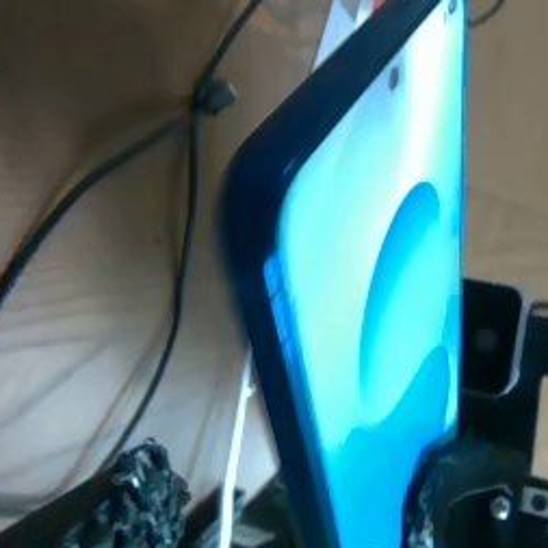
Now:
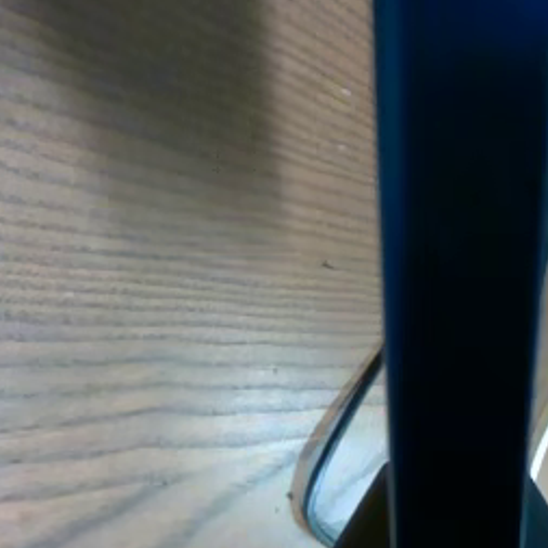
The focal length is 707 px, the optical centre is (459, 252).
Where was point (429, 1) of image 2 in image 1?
moved
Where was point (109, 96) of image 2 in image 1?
out of view
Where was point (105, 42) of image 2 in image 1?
out of view
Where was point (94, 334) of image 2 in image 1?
out of view
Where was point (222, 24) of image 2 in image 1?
out of view
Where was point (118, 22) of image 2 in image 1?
out of view
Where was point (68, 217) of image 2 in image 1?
out of view
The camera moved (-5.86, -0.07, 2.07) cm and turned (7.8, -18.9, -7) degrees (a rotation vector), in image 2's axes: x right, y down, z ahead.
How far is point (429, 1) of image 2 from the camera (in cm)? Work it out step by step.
Same point in image 1: it moved, so can't triangulate
Depth ≈ 4.2 cm
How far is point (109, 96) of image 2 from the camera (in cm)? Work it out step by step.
Same point in image 1: out of view, so can't triangulate
Depth ≈ 14.6 cm
